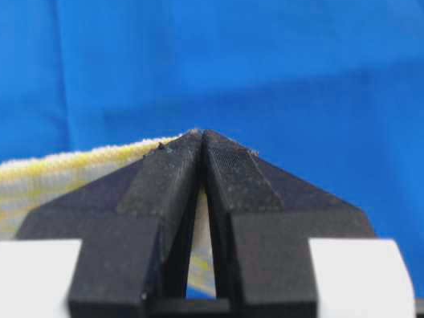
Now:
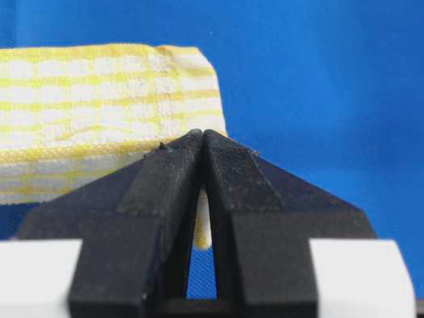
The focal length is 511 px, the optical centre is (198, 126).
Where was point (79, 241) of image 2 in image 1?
on the gripper
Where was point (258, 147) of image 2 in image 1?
hidden
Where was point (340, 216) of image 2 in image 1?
on the gripper
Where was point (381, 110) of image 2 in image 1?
[382, 216]
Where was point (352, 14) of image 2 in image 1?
[349, 126]
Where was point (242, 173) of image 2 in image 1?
on the gripper
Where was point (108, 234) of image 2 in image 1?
on the gripper
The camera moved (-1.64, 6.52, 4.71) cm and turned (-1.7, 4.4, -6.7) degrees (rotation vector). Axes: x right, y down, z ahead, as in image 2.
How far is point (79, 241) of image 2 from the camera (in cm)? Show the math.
Match in image 1: it moves with the camera, so can't triangulate
Depth by eye ~ 7.4 cm
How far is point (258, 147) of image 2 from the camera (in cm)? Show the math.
Match in image 1: hidden, so can't triangulate
Depth by eye ~ 25.2 cm
